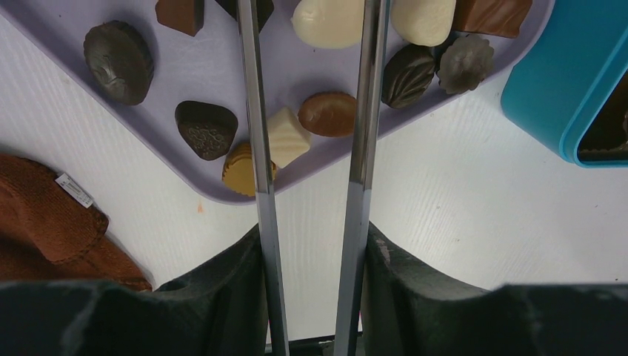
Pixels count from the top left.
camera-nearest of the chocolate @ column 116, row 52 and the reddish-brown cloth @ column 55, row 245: the chocolate
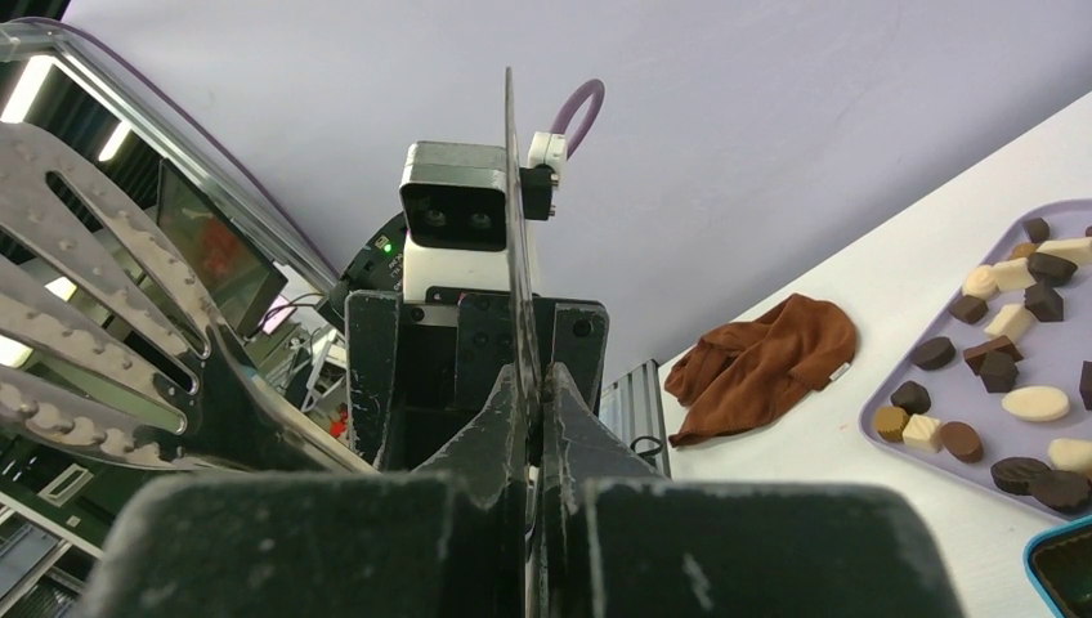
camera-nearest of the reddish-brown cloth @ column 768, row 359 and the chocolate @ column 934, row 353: the chocolate
